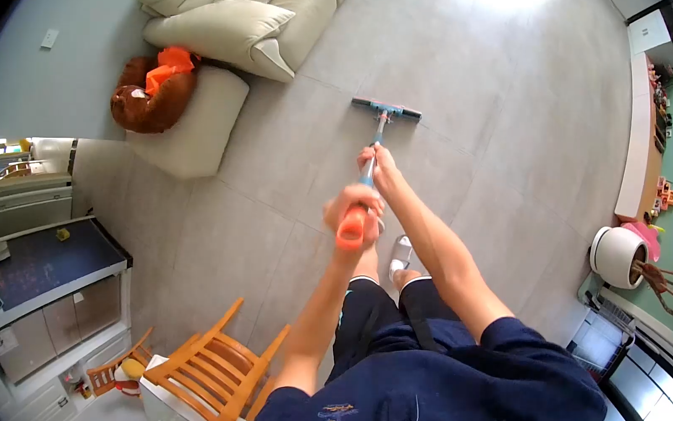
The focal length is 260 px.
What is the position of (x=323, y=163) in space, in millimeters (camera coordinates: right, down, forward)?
(-72, -263, 1423)

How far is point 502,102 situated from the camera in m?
1.240

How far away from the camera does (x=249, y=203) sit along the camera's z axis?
1.516 meters

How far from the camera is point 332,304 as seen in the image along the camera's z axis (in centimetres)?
40.9

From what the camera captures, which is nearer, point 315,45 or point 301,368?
point 301,368

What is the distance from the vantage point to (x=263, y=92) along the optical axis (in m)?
1.404

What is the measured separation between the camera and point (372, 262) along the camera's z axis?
41.15 inches

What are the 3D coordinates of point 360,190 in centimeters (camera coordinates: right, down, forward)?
(3.2, -2.7, 34.1)

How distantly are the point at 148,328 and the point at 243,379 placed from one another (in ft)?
5.238

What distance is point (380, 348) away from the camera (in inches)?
18.92

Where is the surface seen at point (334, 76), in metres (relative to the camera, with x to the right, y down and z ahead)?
(-0.017, -0.790, 1.372)

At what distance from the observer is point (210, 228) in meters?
1.622

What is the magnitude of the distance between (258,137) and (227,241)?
0.700m

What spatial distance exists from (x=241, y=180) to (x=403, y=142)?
97.6 cm

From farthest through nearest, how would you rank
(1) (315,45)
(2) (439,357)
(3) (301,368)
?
(1) (315,45) > (3) (301,368) > (2) (439,357)

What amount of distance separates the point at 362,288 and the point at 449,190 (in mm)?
894

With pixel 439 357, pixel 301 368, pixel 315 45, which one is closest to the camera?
pixel 439 357

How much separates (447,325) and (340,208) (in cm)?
38.7

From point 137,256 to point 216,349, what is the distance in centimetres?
135.3

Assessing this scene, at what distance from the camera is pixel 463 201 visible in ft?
4.512

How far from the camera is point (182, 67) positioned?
0.981 meters
